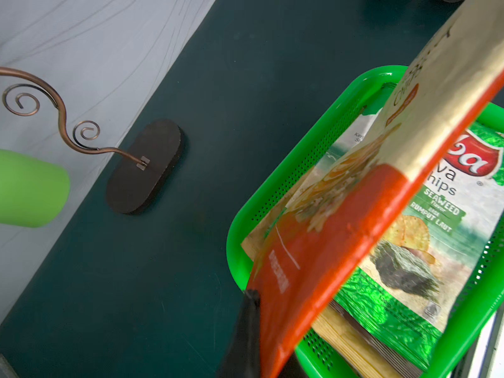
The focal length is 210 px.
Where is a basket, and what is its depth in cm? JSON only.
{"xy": [469, 314], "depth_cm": 21.2}
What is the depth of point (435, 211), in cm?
23.0
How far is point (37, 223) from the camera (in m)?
0.240
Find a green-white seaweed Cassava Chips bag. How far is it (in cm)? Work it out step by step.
Position in the image: (399, 293)
Endpoints: (378, 339), (484, 126)
Span in the image = sqrt((484 - 378)^2 + (339 - 126)^2) = 238 px
Physical span ≈ 26.5 cm
Depth = focal length * physical span / span in the image = 210 * 26.5 / 238 = 23.4 cm
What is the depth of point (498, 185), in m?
0.232
